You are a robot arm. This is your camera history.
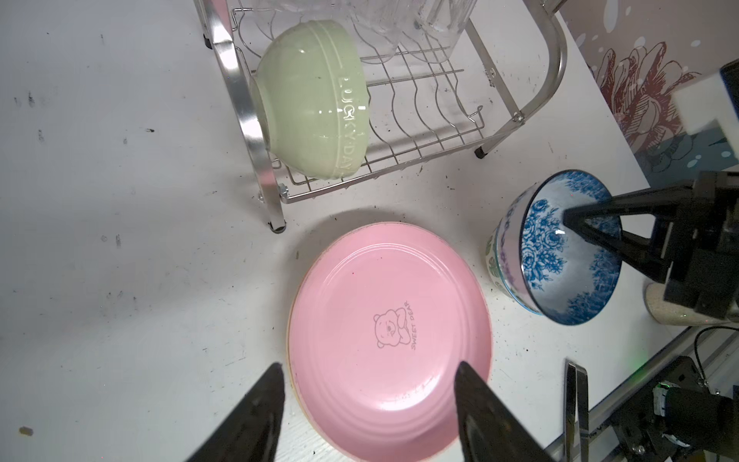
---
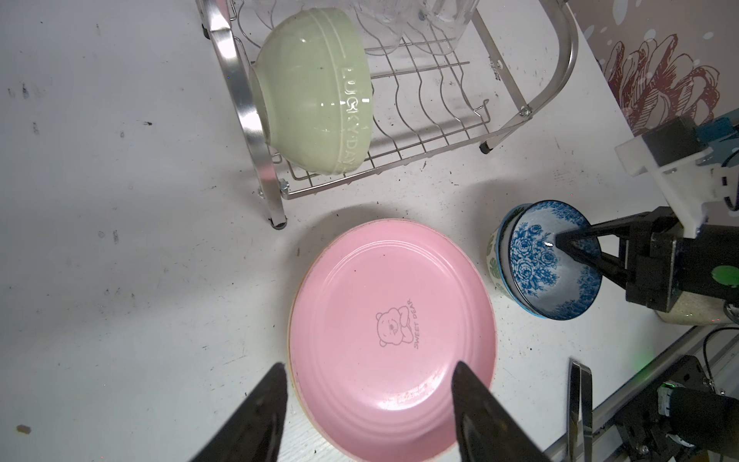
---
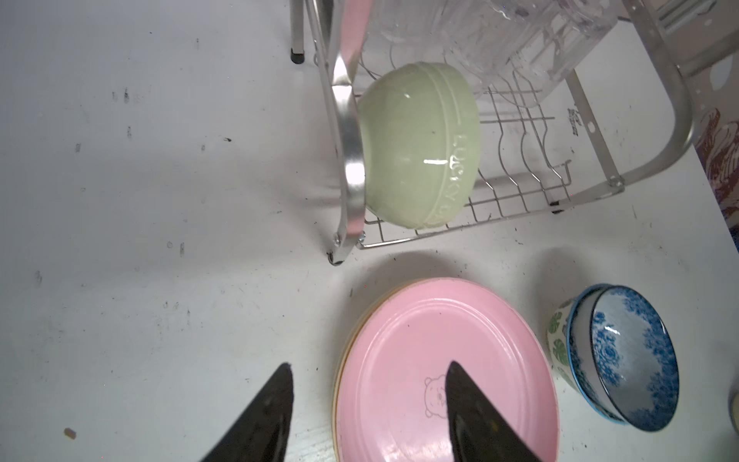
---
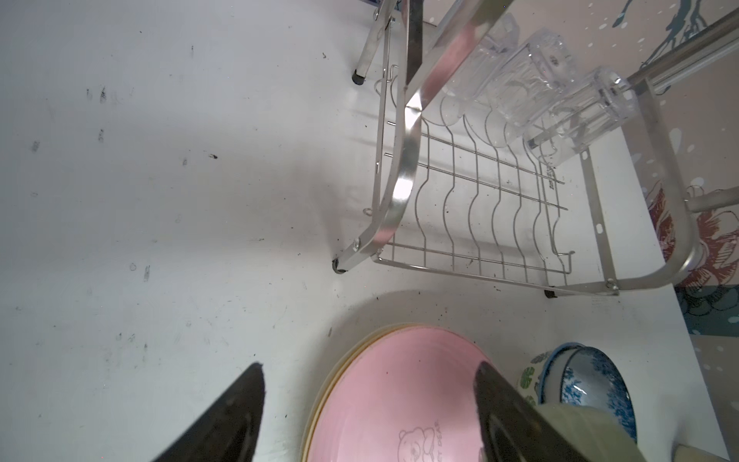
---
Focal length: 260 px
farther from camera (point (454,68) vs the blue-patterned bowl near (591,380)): the blue-patterned bowl near (591,380)
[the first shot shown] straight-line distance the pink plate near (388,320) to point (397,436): 9.5 centimetres
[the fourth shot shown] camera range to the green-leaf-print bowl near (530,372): 28.1 centimetres
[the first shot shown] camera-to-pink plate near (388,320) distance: 27.0 centimetres
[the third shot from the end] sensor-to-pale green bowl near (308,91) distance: 16.9 centimetres
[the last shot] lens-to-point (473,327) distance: 30.9 centimetres
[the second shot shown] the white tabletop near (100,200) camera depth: 23.6 centimetres
